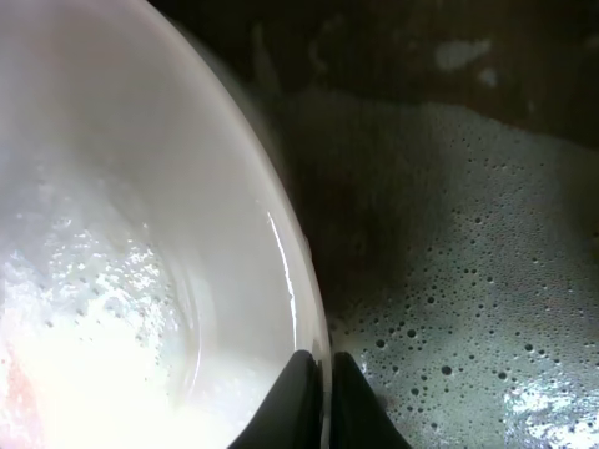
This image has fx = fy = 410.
Up or down in the image to point at the plate located at (114, 250)? Up
Up or down in the image to point at the foamy tray located at (487, 250)? Up
do i go right to grab the plate located at (114, 250)? Return a boolean. False
What is the lateral distance, with direction, from the gripper tips to the foamy tray located at (487, 250)? 3.8 centimeters to the right
What is the depth gap between the gripper fingertips and the plate located at (114, 250), along the approach direction only? 2.9 centimeters
